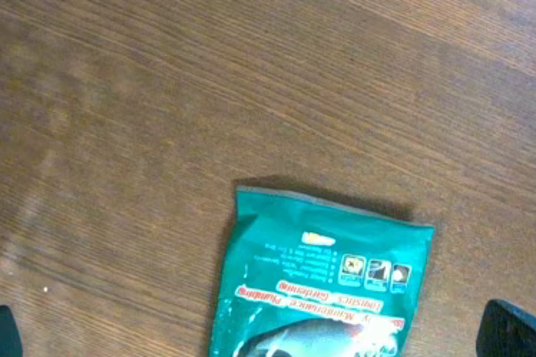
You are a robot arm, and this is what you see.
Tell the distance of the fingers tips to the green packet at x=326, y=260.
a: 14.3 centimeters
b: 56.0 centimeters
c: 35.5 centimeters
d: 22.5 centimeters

d

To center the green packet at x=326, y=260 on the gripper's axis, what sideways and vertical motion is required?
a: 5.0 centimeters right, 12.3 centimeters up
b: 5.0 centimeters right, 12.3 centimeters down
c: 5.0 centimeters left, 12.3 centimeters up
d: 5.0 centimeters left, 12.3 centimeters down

b

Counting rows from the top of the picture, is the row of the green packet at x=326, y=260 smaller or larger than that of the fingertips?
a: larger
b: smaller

b

